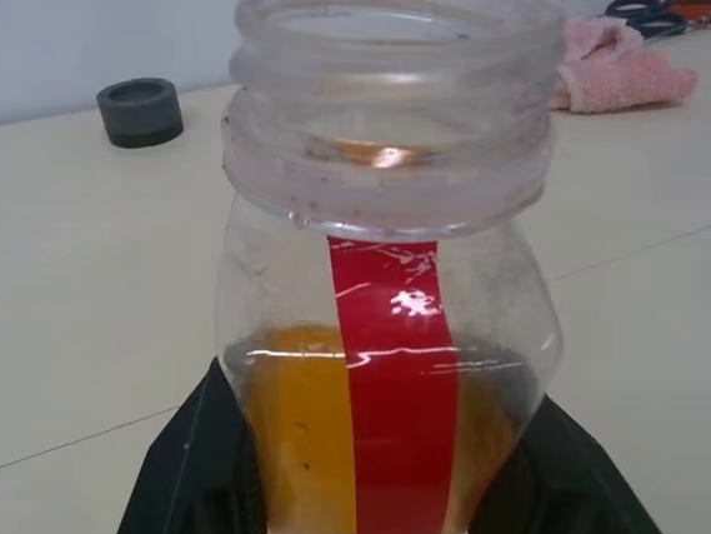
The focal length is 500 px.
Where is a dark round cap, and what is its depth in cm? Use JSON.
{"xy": [143, 111], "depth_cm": 37.9}
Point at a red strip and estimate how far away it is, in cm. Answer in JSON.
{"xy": [397, 414], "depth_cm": 5.9}
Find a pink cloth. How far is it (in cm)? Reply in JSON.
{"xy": [617, 65], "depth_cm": 40.0}
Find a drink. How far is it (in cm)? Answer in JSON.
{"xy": [300, 464], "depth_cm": 6.4}
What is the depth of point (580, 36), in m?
0.436
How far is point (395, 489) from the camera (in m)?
0.062
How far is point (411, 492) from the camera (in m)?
0.062
